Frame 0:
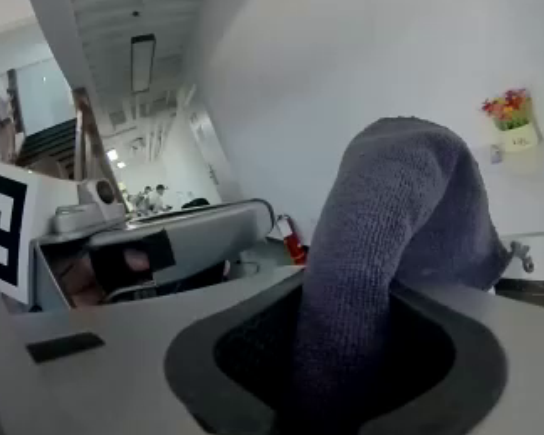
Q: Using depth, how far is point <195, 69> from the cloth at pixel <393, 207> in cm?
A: Just about 324.0 cm.
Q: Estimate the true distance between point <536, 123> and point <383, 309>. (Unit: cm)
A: They're about 87.7 cm apart.
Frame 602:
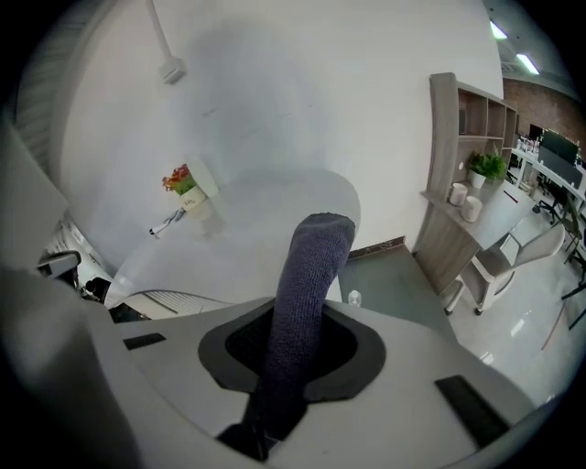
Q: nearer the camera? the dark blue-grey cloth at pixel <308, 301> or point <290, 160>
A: The closer one is the dark blue-grey cloth at pixel <308, 301>.
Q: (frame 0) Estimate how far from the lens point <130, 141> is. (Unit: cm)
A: 435.6 cm.
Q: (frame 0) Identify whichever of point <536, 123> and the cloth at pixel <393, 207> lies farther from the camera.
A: That would be point <536, 123>.
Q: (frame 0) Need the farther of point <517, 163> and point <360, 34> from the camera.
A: I'd go with point <360, 34>.
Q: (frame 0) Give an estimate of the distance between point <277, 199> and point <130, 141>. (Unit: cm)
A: The distance is about 341.2 cm.
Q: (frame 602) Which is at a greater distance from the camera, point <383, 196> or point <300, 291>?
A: I'd go with point <383, 196>.
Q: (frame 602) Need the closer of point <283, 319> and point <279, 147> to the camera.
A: That would be point <283, 319>.
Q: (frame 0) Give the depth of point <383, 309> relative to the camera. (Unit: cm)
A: About 8.5 cm from the camera.
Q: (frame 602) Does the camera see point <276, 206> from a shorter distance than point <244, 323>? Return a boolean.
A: False
